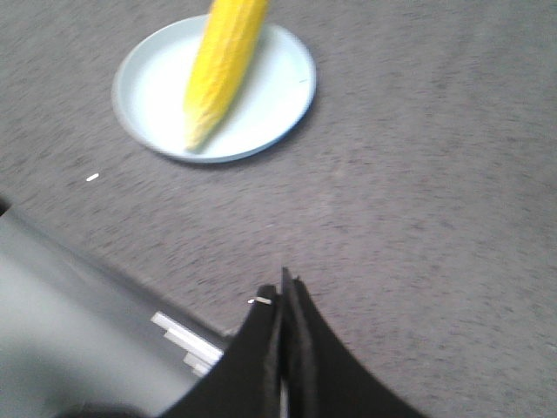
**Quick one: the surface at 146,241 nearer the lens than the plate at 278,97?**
yes

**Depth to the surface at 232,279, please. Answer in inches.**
12.7 inches

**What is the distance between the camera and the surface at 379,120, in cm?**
40.6 centimetres

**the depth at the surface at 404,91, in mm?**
427 millimetres

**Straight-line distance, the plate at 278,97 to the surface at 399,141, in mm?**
121 millimetres

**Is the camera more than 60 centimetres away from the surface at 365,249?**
no

